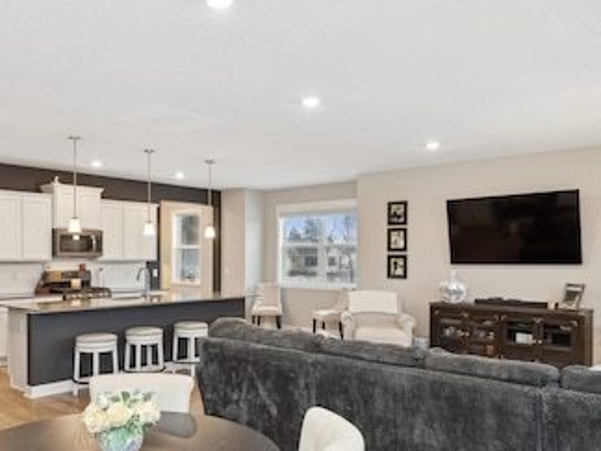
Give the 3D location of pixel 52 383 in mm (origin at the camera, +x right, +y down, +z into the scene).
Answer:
(-2500, 1590, 5291)

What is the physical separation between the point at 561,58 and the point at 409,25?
1177 millimetres

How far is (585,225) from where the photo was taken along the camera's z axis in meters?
6.61

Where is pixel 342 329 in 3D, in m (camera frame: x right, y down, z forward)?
(0.54, 1.43, 7.64)

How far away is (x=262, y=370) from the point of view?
3650 millimetres

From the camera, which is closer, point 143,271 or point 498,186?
point 498,186

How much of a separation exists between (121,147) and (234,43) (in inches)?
127

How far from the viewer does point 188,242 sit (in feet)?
31.9

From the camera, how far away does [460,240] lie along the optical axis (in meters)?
7.39

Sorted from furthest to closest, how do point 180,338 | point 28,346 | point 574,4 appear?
1. point 180,338
2. point 28,346
3. point 574,4

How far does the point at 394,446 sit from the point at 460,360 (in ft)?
1.99

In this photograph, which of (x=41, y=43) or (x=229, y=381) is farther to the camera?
(x=229, y=381)

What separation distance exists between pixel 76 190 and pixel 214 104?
3.66 metres

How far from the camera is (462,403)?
287 cm

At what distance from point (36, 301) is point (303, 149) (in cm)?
343

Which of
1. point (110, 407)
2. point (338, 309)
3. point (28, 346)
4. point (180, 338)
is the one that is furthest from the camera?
point (338, 309)

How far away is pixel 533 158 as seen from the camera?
700 cm

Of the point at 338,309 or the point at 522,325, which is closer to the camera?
the point at 522,325

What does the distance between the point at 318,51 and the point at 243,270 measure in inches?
257

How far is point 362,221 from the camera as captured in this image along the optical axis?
8.32m

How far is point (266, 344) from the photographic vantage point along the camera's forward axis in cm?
377

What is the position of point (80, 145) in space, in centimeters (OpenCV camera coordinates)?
(-240, -86, 593)

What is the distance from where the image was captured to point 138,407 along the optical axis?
5.87 ft
